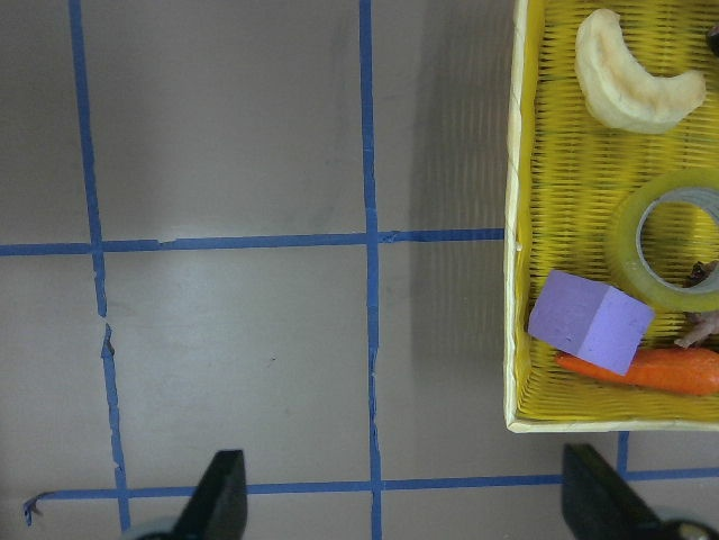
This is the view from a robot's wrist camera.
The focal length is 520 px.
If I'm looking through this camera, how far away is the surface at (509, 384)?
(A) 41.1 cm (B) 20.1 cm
(A)

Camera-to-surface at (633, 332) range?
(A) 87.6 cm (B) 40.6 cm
(B)

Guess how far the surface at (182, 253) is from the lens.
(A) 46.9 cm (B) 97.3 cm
(A)

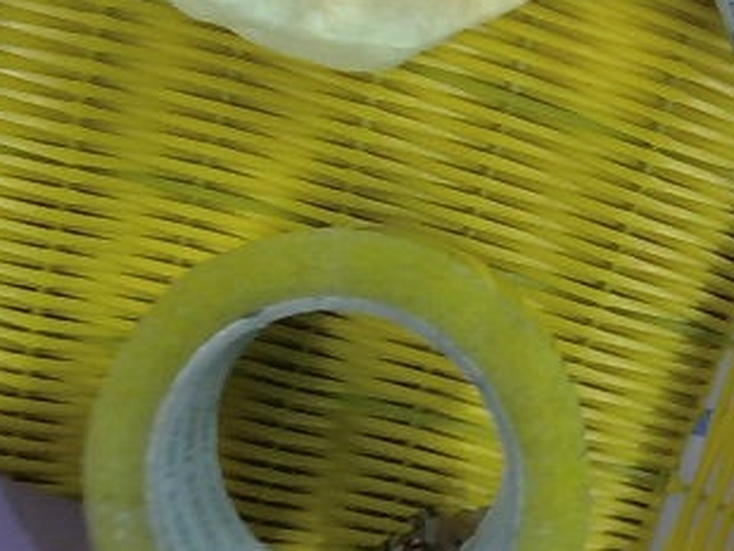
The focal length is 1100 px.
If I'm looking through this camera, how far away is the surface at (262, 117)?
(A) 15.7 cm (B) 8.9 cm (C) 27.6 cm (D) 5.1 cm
(C)

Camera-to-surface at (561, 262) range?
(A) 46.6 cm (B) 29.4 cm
(B)

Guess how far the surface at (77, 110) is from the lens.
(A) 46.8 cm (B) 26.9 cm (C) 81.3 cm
(B)

